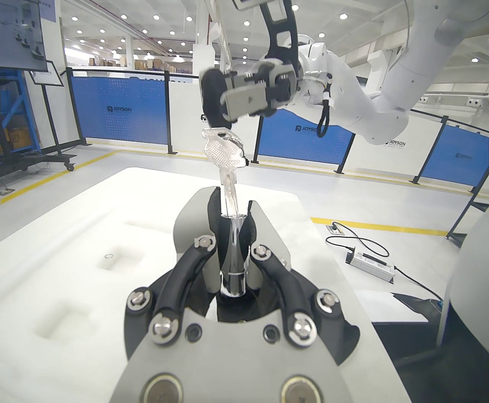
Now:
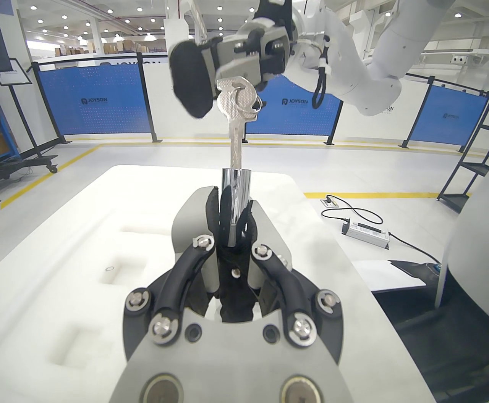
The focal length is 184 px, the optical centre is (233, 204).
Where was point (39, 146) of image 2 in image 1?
[60, 144]
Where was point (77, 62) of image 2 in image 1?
[108, 73]
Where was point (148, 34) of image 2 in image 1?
[177, 56]
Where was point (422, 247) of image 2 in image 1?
[428, 285]
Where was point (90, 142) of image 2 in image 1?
[109, 147]
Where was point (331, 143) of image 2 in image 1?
[340, 172]
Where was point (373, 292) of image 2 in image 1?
[373, 323]
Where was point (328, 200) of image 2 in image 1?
[334, 227]
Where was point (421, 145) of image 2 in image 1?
[432, 183]
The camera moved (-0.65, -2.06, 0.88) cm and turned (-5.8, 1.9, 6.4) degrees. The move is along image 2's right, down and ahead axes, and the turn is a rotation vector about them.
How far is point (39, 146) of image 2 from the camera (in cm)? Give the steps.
Same point in image 1: (60, 144)
Lens distortion: too large to triangulate
Estimated depth ~ 239.9 cm
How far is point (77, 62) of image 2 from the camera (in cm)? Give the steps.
Same point in image 1: (108, 73)
Lens distortion: too large to triangulate
Estimated depth ~ 229.4 cm
